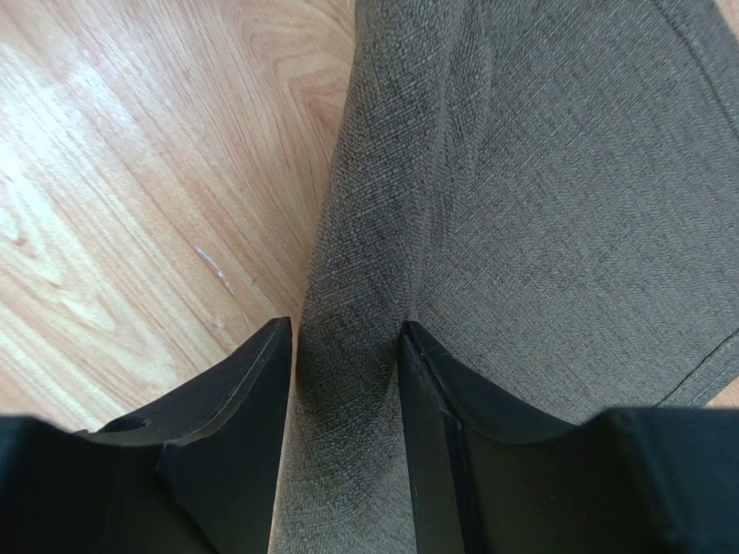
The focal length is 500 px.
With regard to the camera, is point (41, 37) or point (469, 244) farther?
point (469, 244)

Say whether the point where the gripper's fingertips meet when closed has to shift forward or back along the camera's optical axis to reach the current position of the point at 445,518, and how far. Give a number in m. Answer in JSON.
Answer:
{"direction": "back", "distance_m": 0.074}

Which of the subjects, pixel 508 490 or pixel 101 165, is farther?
pixel 101 165

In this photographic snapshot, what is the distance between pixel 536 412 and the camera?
0.270ft

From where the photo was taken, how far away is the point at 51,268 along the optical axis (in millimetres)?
139

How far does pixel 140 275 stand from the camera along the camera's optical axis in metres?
0.146

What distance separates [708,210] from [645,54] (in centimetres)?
6.5

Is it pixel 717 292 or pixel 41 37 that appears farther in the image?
pixel 717 292

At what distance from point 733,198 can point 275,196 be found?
0.171 metres

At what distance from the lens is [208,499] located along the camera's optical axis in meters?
0.064

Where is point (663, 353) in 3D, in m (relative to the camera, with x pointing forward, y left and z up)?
(0.203, -0.117, -0.031)

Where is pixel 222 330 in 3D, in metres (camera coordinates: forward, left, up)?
(0.157, 0.048, -0.017)

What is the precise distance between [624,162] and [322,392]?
130 mm

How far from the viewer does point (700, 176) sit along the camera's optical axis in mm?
185

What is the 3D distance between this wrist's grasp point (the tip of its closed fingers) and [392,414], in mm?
38

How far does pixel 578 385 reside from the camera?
19.7 cm

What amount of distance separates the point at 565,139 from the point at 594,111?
1.4 centimetres

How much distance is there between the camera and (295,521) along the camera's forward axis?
166mm

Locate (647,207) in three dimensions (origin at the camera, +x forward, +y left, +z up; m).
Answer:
(0.183, -0.100, 0.025)

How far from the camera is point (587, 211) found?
17.8 cm

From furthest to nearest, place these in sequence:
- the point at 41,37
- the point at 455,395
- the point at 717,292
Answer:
the point at 717,292 > the point at 41,37 > the point at 455,395

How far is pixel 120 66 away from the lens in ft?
0.426

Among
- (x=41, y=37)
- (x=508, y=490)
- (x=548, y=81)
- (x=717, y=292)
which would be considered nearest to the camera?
(x=508, y=490)

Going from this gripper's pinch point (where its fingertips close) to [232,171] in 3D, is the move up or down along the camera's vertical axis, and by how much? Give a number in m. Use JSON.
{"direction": "up", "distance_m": 0.048}

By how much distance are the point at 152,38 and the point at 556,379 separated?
0.179 m

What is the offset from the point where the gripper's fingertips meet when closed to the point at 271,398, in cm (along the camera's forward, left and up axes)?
(-3.7, 1.4, -1.1)

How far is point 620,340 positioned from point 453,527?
6.01 inches
